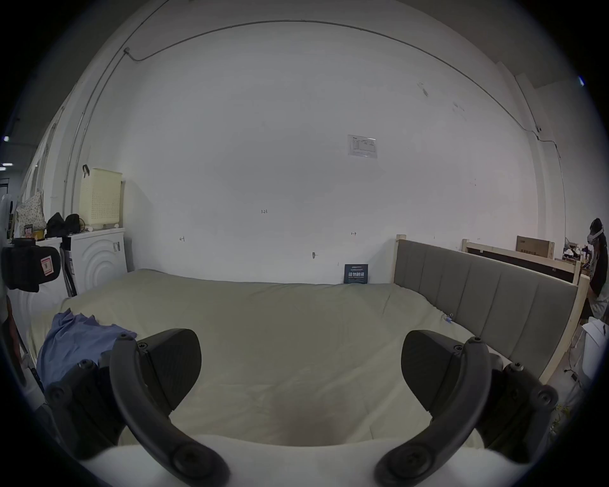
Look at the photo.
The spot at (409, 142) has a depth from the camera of 112.8 cm.
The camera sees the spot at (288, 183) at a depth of 114.4 cm.
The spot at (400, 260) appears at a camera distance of 109.5 cm.
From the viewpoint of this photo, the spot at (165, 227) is 112.5 cm away.
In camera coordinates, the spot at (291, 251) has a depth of 119.8 cm.
